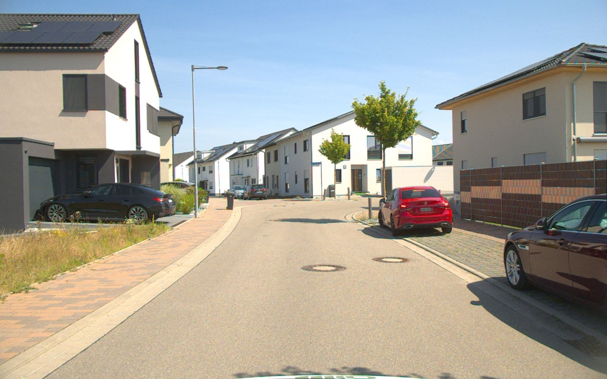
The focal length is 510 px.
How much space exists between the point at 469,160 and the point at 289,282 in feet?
75.8

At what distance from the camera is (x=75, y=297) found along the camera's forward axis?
6903 mm

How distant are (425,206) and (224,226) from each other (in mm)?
7102

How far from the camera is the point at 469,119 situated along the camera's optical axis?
29019mm

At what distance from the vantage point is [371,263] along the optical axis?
10176 millimetres

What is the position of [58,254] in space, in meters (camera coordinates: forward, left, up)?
(9.75, 4.78, -1.24)

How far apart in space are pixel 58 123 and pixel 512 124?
2038cm

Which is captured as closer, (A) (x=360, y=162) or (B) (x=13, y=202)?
(B) (x=13, y=202)

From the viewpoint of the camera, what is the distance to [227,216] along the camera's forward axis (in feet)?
77.0

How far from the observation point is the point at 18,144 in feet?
56.9

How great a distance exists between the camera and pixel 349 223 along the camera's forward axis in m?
20.8

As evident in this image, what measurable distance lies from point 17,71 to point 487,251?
59.8ft

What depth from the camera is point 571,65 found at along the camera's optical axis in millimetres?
20555

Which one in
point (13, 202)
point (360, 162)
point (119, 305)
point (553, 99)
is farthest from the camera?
point (360, 162)

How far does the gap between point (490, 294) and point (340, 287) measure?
2.16m

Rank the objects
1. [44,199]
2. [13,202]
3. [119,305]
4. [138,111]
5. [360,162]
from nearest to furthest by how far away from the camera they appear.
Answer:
[119,305] → [13,202] → [44,199] → [138,111] → [360,162]

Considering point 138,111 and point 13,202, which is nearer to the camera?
point 13,202

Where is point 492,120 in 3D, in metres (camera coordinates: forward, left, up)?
(26.76, -9.63, 3.30)

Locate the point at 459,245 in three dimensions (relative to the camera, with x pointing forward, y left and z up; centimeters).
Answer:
(1247, -369, -139)

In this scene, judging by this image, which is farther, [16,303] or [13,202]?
[13,202]

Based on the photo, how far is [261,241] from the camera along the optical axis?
13.9 metres

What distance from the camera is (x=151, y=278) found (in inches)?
326

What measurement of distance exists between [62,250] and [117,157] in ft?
39.4
